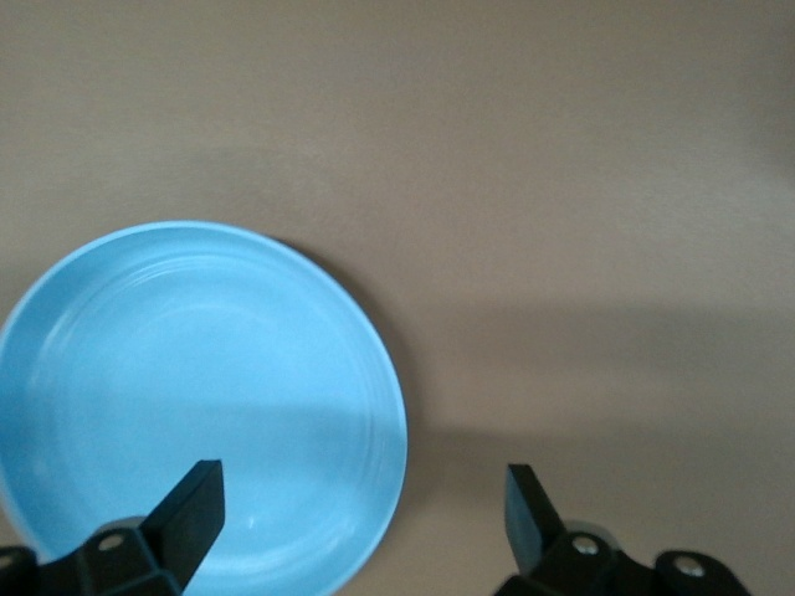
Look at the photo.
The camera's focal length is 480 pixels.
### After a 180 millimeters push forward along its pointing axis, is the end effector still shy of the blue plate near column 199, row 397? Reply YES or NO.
NO

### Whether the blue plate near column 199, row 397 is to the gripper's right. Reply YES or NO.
NO

